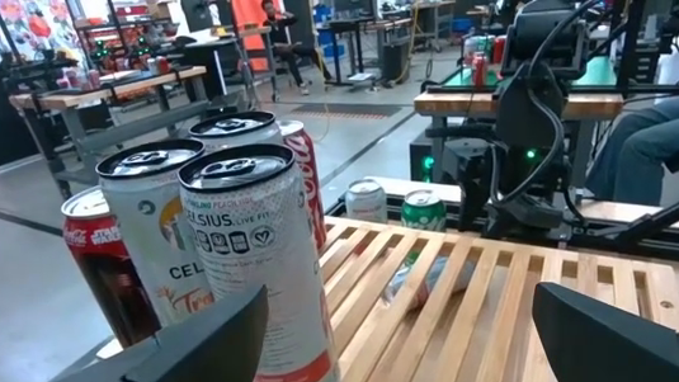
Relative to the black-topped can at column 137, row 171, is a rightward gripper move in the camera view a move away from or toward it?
away from

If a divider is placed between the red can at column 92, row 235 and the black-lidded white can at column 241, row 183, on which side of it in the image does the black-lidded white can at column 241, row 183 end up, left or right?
right

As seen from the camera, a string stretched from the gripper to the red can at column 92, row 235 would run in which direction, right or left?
left

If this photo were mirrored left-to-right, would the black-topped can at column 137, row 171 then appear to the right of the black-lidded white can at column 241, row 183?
yes

